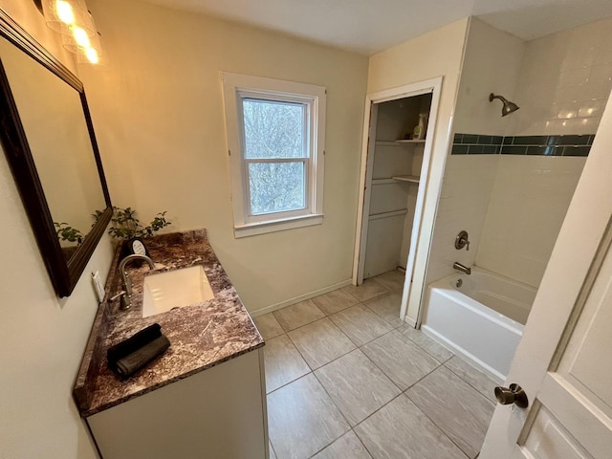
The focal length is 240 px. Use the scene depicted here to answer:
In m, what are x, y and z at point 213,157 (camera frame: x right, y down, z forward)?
(-0.66, -0.52, 1.74)

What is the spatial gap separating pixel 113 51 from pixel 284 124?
111cm

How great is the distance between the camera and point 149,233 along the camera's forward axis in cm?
164

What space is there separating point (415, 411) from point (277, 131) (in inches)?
85.4

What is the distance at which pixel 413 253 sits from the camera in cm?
204

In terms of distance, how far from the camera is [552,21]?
150 cm

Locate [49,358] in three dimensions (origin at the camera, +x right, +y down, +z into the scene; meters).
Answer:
(-0.61, 0.31, 0.58)

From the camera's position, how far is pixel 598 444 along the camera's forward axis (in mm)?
515

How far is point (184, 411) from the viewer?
2.76 feet

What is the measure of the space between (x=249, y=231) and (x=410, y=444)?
1709 millimetres

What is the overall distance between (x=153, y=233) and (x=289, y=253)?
1113 millimetres

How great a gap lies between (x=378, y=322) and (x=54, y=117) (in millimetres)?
2418

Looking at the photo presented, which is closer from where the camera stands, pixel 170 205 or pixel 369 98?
pixel 170 205

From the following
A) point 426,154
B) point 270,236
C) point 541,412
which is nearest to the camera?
point 541,412

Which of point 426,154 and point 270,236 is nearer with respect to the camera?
point 426,154

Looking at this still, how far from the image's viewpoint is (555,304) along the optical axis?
592mm

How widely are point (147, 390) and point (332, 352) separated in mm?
1437

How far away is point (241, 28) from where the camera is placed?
161 centimetres

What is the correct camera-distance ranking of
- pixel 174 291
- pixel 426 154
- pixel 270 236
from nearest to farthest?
pixel 174 291 < pixel 426 154 < pixel 270 236

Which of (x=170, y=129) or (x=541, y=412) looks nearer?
(x=541, y=412)

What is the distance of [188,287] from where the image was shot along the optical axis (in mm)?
1522

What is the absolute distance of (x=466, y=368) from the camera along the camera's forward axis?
1766mm

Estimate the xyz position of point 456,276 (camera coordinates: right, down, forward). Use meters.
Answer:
(1.34, 0.42, 2.15)
